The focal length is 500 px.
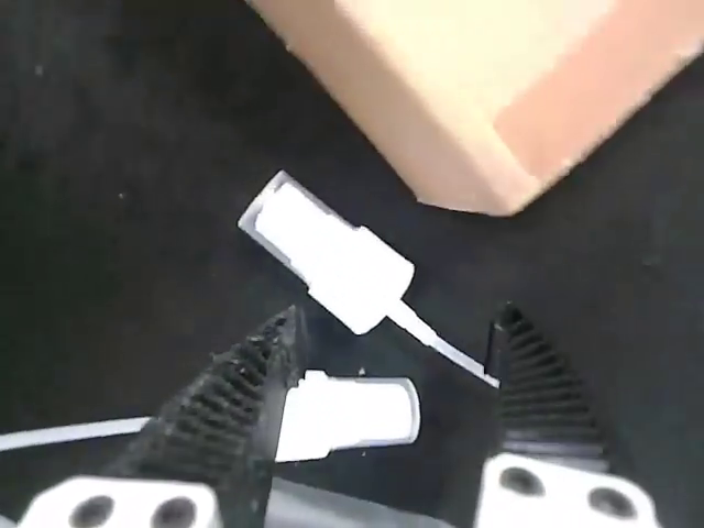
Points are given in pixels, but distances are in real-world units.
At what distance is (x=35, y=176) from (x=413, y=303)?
4.18 inches

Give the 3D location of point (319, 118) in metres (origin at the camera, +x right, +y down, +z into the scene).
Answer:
(-0.007, -0.038, 0.135)

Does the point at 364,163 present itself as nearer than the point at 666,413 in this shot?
Yes

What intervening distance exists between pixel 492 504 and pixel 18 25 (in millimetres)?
145

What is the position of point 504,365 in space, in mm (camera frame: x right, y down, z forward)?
(33, 23, 105)

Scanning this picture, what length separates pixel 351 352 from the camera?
146 millimetres

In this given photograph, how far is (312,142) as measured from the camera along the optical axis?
0.445ft

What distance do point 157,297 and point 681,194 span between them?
0.16 metres

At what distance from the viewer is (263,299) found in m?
0.14

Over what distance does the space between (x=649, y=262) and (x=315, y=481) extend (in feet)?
0.41

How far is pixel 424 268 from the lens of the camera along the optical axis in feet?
0.48

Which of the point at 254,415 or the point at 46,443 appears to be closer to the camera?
the point at 254,415

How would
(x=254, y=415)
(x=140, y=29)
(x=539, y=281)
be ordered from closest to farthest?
(x=254, y=415) → (x=140, y=29) → (x=539, y=281)

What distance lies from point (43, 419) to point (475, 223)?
13.3 cm

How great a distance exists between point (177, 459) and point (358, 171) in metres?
0.09

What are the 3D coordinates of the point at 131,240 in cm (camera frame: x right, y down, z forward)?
(-5.6, -0.5, 13.2)

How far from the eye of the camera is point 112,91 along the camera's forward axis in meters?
0.13

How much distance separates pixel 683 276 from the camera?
164 millimetres

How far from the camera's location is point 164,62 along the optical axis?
0.13 meters

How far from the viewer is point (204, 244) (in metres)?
0.14

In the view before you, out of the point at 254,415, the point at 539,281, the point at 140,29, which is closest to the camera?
the point at 254,415

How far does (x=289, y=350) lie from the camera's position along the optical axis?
11.9 centimetres

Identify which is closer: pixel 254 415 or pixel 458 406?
pixel 254 415
